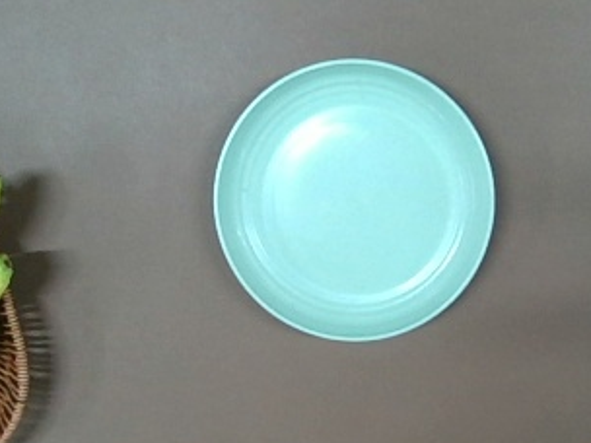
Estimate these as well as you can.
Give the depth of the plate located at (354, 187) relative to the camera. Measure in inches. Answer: The depth is 21.7 inches.
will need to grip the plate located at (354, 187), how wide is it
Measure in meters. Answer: 0.198 meters or so.
